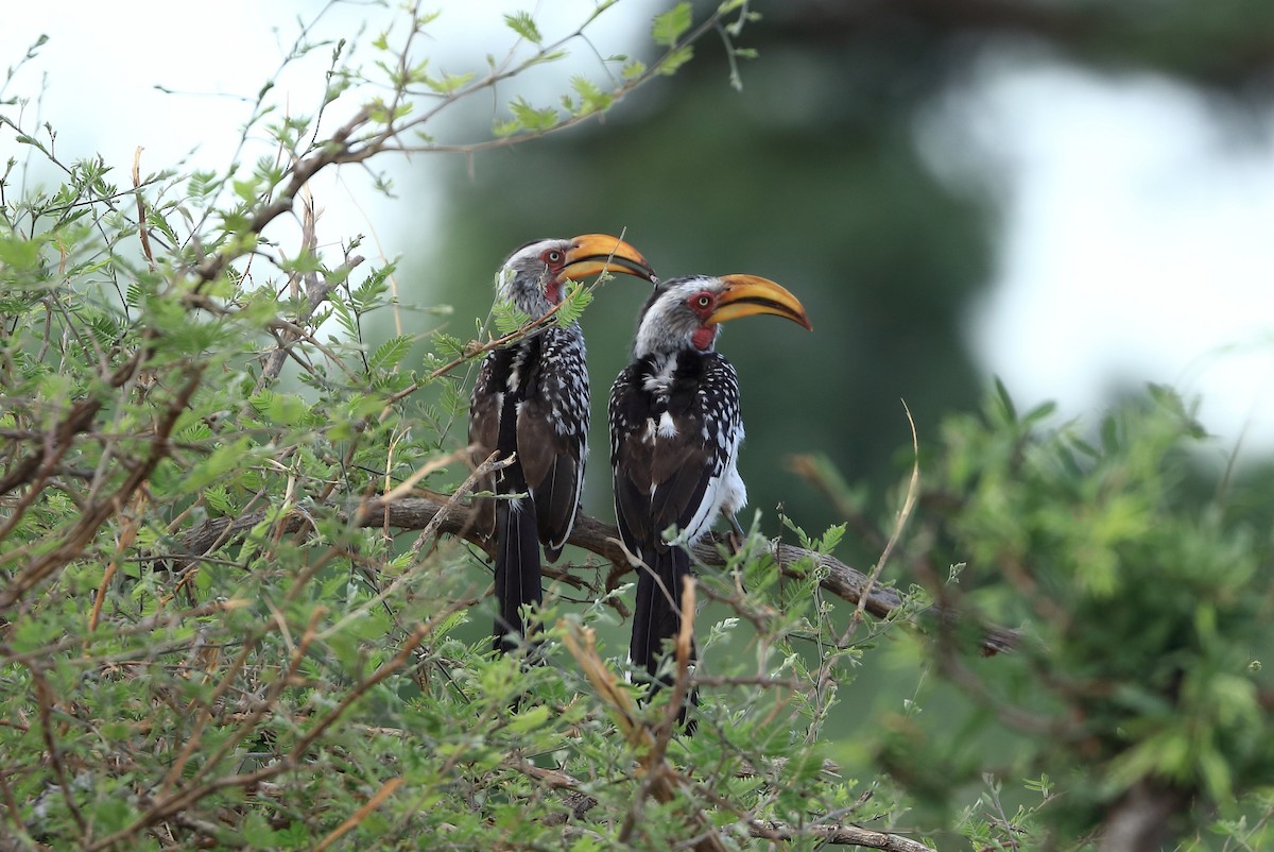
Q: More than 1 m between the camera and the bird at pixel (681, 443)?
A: Yes.
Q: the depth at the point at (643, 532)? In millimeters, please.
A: 1792 mm, roughly.
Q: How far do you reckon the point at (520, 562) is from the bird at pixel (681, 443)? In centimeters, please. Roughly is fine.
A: Approximately 20 cm.
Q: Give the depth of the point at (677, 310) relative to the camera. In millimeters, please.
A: The camera is 2055 mm from the point at (677, 310).
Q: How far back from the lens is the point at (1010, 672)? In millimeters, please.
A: Close to 997 mm.
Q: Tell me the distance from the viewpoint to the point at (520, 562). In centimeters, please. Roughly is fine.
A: About 176 cm from the camera.
